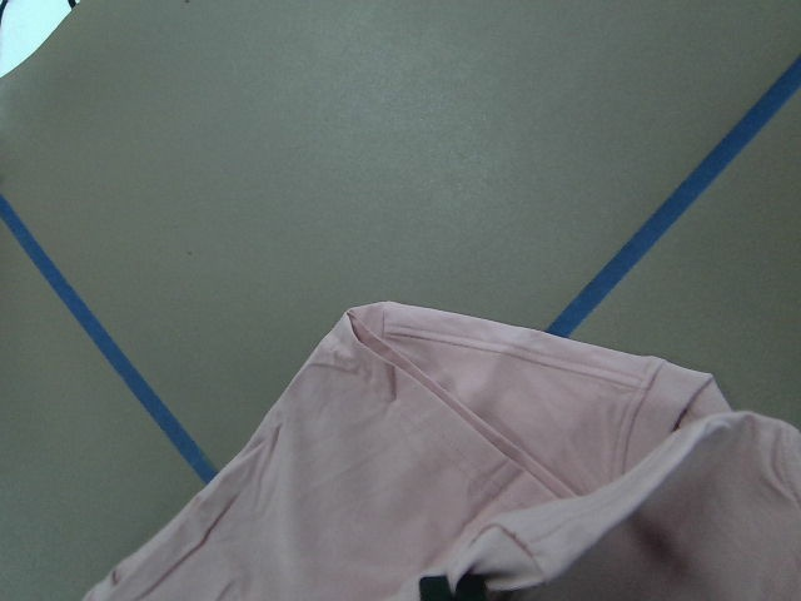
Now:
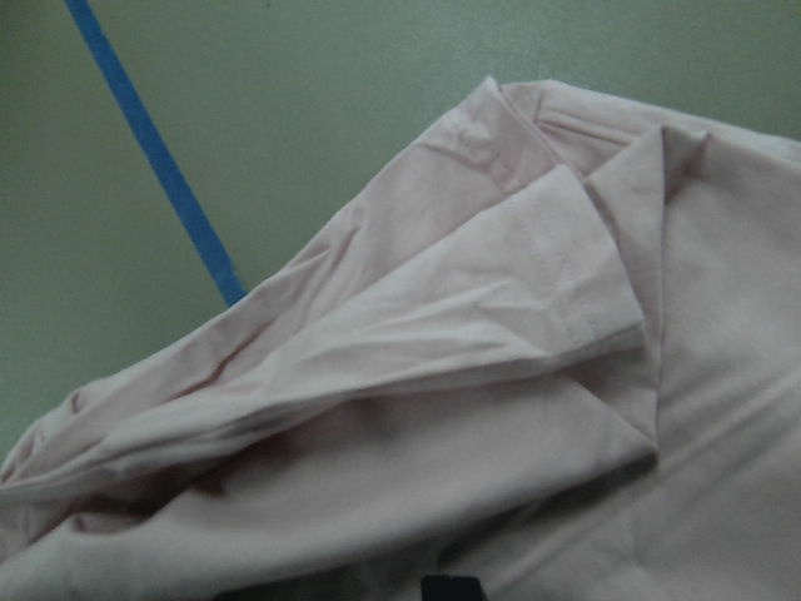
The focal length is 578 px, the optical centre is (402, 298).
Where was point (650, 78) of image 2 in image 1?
[447, 296]
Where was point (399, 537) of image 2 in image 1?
out of view
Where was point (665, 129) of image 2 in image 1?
[457, 337]
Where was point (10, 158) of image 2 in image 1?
[15, 395]
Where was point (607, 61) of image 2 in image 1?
[420, 286]
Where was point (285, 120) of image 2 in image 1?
[218, 346]
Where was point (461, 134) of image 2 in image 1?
[335, 354]
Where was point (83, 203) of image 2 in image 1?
[81, 425]
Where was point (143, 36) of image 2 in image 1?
[100, 288]
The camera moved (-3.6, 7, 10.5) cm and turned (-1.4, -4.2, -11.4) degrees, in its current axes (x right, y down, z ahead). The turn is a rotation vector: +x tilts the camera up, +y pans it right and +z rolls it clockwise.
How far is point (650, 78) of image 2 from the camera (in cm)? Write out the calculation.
Match in image 1: (447, 296)
Lens distortion: small
With the camera's turn undone = (447, 296) rotated by (1.4, 4.2, 11.4) degrees = (491, 295)
Parallax in y = 295 - 78 = 217 px
Pixels from centre = 295 - 298 = -3 px
Depth = (focal length * move down - pixels from centre * move ahead) / parallax = (578 * 7 - (-3) * 10.5) / 217 = (4046 - (-31.5)) / 217 = 4077.5 / 217 = 18.8 cm
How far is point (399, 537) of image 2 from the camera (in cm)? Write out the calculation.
Match in image 1: out of view, so can't triangulate
Depth by eye ~ 15.4 cm
